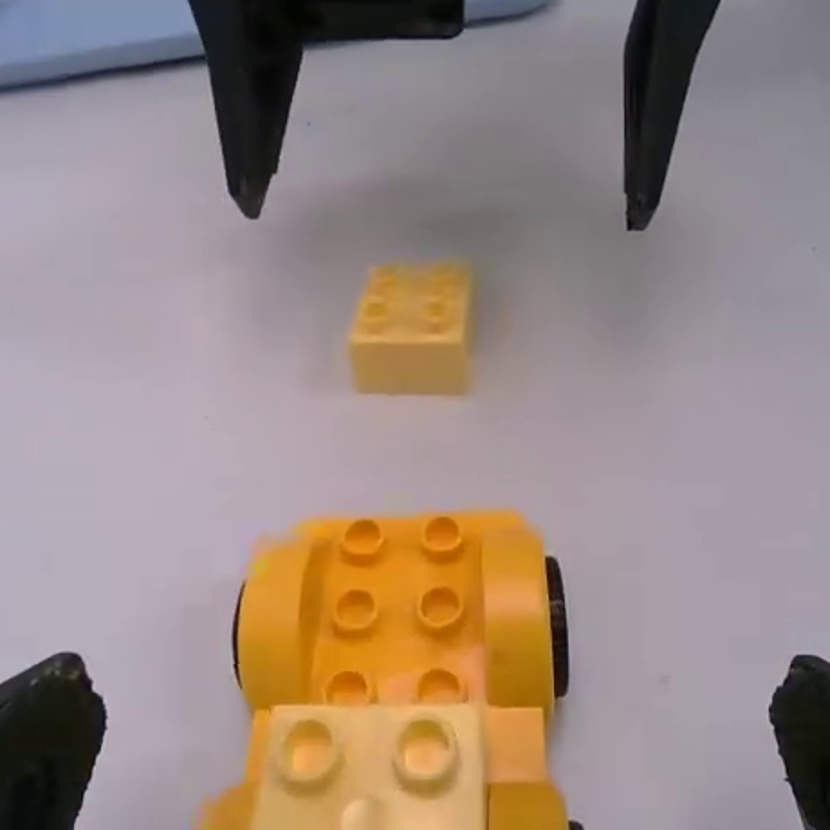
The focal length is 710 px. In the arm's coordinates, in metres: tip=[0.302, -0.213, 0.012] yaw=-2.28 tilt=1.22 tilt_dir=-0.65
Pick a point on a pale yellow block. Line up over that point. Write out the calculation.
Pale yellow block: at (365, 769)
Where the gripper would land: (448, 732)
Offset right in the picture ≈ -0.012 m
Offset up in the picture ≈ -0.005 m
Picture right, in the arm's axes = (cos(yaw), sin(yaw)) = (cos(-2.28), sin(-2.28)) = (-0.651, -0.759)
Picture up, in the arm's axes = (-sin(yaw), cos(yaw)) = (0.759, -0.651)
Move = offset right × picture right + offset up × picture up = -0.012 × (-0.651, -0.759) + (-0.005) × (0.759, -0.651) = (0.004, 0.012) m
New position = tip + move = (0.302, -0.213) + (0.004, 0.012) = (0.306, -0.201) m
Length of the move = √(0.004² + 0.012²) = 0.013 m
Lined up before moving (within 0.02 m)? 0.013 < 0.02, so yes
